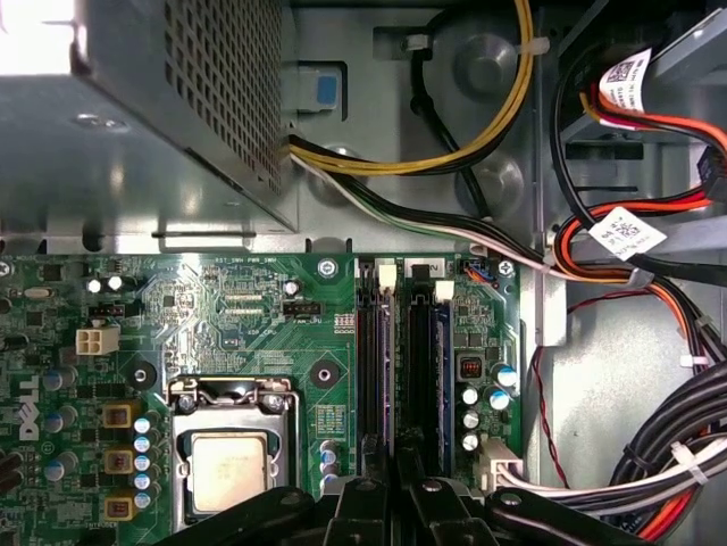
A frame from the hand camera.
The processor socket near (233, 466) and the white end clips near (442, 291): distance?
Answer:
107 mm
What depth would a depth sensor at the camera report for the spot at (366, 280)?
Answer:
176 mm
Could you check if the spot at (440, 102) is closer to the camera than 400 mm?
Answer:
yes
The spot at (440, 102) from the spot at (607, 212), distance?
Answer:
86 mm
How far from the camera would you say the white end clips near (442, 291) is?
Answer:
162 mm
